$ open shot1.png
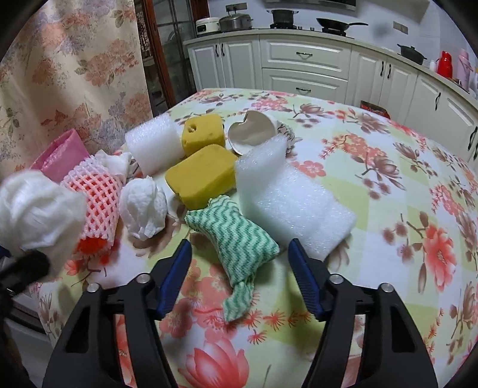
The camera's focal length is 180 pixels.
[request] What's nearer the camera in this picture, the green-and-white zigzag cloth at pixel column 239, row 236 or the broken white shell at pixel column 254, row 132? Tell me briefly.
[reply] The green-and-white zigzag cloth, I think.
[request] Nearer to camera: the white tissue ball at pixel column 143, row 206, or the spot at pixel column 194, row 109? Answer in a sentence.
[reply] The white tissue ball at pixel column 143, row 206 sits closer.
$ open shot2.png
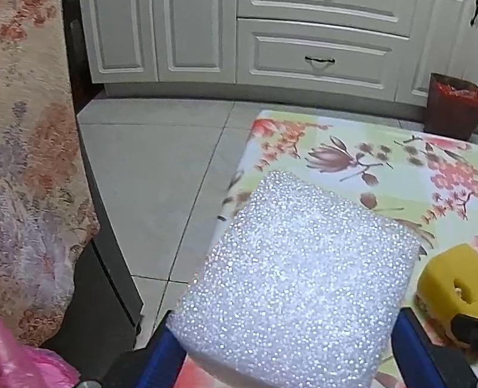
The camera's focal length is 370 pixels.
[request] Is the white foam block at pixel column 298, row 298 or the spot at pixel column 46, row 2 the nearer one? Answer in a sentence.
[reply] Pretty sure it's the white foam block at pixel column 298, row 298.
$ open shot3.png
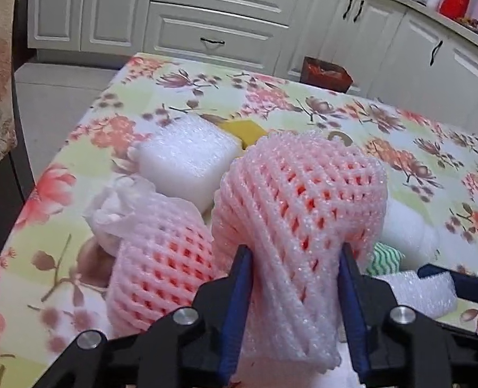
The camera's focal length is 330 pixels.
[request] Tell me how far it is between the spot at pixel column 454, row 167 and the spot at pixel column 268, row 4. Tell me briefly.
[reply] Estimated: 135.6 cm.
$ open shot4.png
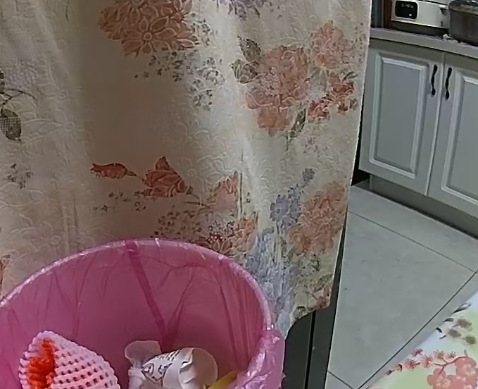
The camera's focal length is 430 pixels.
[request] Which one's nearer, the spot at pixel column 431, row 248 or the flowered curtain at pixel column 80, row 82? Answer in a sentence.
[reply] The flowered curtain at pixel column 80, row 82 is in front.
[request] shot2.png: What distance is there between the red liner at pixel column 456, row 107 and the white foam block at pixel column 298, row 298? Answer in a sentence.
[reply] I'd say 150.4 cm.
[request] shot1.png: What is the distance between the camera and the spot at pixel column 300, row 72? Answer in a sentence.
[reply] It's roughly 117.9 cm from the lens.
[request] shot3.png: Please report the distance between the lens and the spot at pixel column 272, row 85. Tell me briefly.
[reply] 48.8 cm.
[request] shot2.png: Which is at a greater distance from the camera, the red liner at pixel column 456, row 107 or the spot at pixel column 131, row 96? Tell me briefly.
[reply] The spot at pixel column 131, row 96, by depth.
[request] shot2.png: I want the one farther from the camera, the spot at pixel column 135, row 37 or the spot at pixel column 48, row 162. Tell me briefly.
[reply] the spot at pixel column 135, row 37
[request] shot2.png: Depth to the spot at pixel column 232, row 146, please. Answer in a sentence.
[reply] Its depth is about 144.7 cm.
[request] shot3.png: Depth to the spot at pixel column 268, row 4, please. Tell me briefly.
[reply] About 143.0 cm from the camera.
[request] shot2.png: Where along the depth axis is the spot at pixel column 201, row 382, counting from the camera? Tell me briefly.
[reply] 19.6 cm.
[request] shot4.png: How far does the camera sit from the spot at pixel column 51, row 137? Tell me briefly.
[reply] 35.9 cm or so.
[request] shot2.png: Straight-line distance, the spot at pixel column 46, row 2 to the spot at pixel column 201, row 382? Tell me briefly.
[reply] Roughly 43.7 cm in a straight line.
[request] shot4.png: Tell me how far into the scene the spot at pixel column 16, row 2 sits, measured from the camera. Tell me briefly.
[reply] 30.1 cm or so.
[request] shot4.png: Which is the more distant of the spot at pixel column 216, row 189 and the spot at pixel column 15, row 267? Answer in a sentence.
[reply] The spot at pixel column 216, row 189 is more distant.
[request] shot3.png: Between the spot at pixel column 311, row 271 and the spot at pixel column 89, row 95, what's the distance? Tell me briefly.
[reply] approx 163.3 cm
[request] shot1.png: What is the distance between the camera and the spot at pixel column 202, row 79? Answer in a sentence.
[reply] It's about 159.6 cm away.
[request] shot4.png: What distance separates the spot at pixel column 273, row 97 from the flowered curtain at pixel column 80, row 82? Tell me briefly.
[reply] Estimated: 22.5 cm.
